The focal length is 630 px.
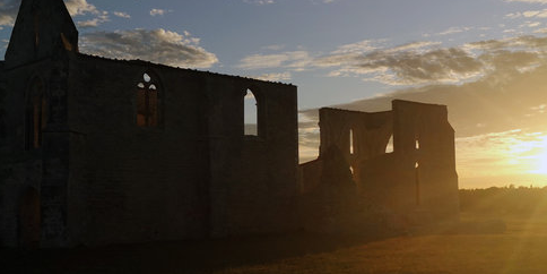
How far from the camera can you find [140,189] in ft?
76.5

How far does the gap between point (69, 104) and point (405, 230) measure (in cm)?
1487

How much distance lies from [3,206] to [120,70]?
6658 mm

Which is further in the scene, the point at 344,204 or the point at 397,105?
the point at 397,105

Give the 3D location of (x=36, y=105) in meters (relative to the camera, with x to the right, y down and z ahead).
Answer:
(-8.84, -1.16, 23.39)

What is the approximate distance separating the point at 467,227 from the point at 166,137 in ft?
49.0

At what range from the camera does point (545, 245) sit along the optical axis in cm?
2111

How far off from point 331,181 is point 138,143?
8.91 m

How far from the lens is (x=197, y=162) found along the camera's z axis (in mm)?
25327

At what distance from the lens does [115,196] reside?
22567 mm

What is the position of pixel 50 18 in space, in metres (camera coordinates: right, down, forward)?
(-8.20, -4.34, 22.92)

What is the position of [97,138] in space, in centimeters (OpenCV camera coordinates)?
(-627, 6, 2235)

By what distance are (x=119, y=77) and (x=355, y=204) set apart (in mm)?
11284

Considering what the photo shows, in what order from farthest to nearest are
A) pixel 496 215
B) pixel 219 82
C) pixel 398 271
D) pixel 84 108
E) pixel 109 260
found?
pixel 496 215
pixel 219 82
pixel 84 108
pixel 109 260
pixel 398 271

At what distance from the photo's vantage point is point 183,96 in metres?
25.2

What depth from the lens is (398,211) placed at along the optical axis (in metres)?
31.8

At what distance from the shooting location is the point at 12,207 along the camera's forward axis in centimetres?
2310

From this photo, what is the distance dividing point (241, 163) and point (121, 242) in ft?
21.1

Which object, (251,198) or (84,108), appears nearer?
(84,108)

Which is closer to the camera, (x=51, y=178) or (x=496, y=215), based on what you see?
(x=51, y=178)

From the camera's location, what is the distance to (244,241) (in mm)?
23550

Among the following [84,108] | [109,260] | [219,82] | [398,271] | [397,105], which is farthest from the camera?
[397,105]

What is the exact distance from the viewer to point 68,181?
20950mm
